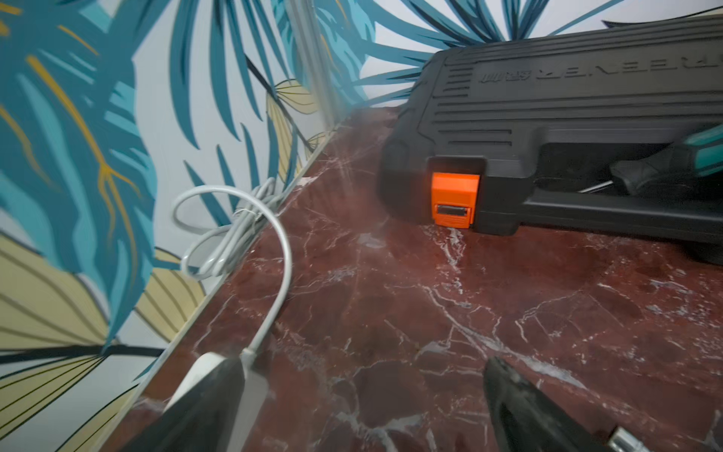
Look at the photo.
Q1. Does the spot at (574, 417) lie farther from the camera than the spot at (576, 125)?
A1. No.

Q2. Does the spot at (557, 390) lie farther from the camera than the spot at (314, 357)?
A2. No.

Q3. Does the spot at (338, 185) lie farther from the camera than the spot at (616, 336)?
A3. Yes.

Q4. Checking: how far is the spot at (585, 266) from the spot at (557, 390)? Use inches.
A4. Roughly 3.9 inches.

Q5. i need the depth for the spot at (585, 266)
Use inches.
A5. Looks like 8.0 inches.

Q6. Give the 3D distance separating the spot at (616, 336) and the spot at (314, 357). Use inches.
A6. Around 8.4 inches, point to point.

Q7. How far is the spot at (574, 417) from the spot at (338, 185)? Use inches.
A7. They're about 11.6 inches apart.

